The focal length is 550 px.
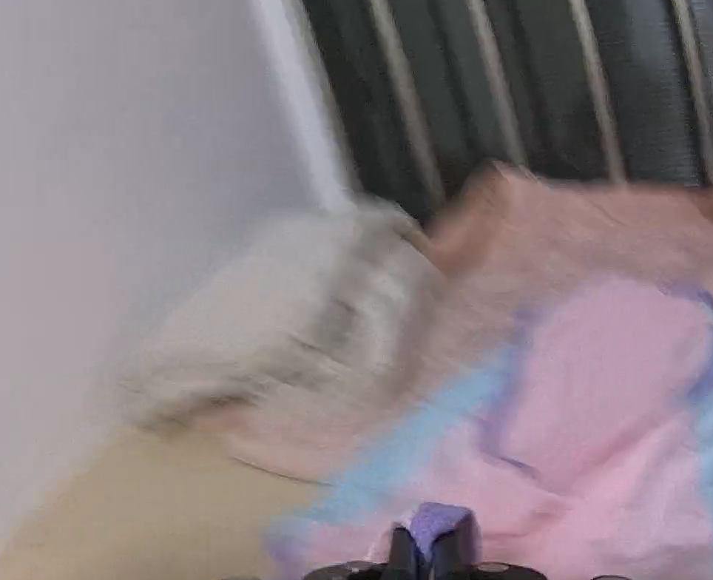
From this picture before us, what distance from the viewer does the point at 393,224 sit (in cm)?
61.2

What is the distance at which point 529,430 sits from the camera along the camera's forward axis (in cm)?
33.3

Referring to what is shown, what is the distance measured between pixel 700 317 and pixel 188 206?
2.136 feet

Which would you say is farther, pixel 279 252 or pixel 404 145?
pixel 404 145

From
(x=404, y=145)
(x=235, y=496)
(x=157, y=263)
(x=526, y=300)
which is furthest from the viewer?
(x=404, y=145)

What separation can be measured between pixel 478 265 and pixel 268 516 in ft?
1.46

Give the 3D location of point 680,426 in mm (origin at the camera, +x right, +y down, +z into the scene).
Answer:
(194, 75, 282)

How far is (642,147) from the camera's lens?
656mm

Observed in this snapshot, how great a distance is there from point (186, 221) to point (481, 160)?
0.43m

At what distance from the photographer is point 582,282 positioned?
1.770 feet

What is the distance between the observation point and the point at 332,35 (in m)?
0.85

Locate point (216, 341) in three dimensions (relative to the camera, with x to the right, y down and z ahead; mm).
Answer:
(-132, 45, 509)

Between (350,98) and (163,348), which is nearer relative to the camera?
(163,348)

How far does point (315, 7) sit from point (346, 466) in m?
0.77

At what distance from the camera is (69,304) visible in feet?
1.92

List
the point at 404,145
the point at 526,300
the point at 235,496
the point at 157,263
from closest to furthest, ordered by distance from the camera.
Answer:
1. the point at 235,496
2. the point at 526,300
3. the point at 157,263
4. the point at 404,145

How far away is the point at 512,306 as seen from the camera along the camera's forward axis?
533 millimetres

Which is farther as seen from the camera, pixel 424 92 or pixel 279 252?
pixel 424 92

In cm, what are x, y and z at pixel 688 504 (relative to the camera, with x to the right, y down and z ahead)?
(16.7, 10.1, 22.4)

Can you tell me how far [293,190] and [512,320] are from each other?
56.3cm

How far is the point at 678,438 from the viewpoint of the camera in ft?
0.89

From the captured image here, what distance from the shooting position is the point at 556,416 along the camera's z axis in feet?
1.10

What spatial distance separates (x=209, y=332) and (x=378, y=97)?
52.6 centimetres
